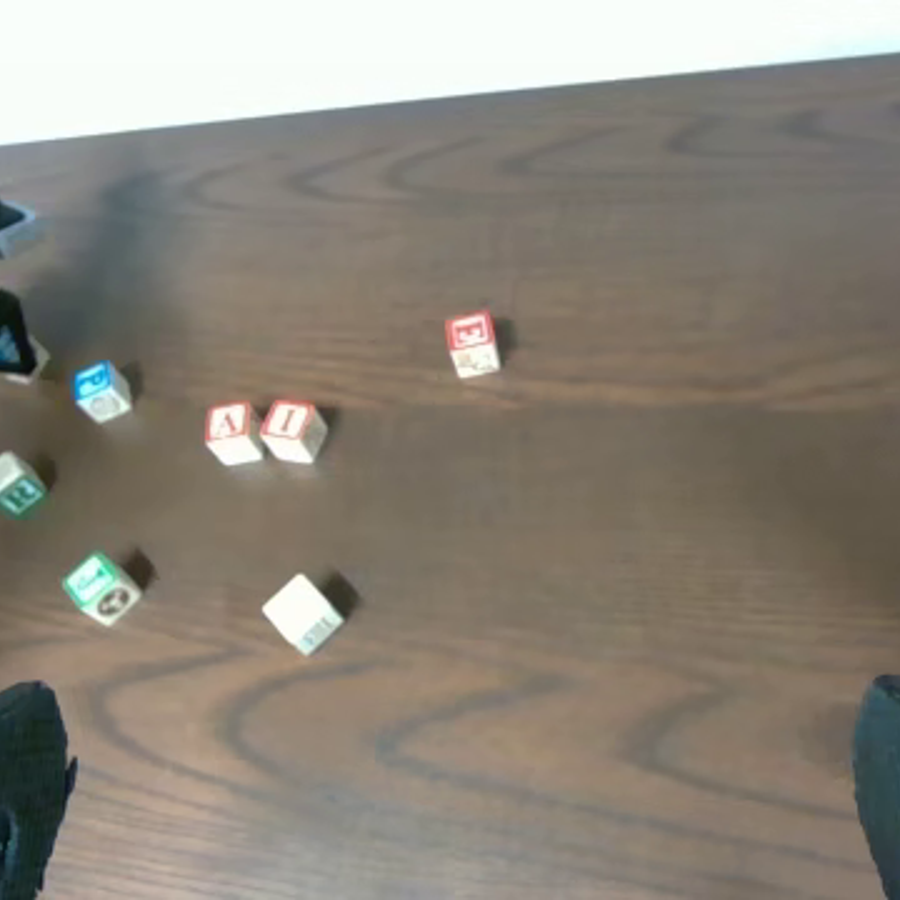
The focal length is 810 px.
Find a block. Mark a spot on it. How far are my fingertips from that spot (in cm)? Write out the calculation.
Where the fingertips would meet: at (445, 743), depth ≈ 9.5 cm
Block: at (301, 613), depth ≈ 47.3 cm
Forward = object depth - fingertip depth = 47.3 - 9.5 = 37.8 cm
Right of the fingertips ≈ -8.5 cm
Down from the fingertips ≈ 6.3 cm
Total distance = √(forward² + right² + down²) = √(37.8² + (-8.5)² + 6.3²) = 39.3 cm
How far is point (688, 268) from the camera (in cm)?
57.8
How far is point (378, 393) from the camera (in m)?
0.581
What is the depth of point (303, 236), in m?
0.691
